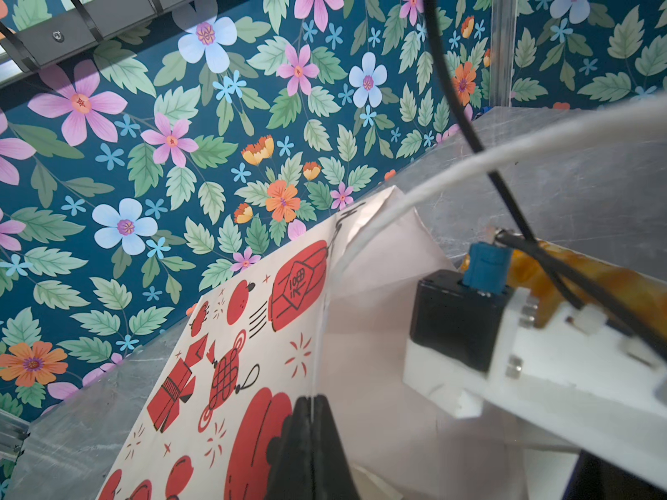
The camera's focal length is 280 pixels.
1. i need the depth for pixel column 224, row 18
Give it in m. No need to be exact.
0.40
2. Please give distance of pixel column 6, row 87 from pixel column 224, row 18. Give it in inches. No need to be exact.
11
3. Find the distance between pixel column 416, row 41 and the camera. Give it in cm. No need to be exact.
57
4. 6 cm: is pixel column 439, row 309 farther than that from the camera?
yes
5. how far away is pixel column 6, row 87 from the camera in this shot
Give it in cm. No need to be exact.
31
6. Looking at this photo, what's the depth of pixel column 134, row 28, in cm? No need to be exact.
35
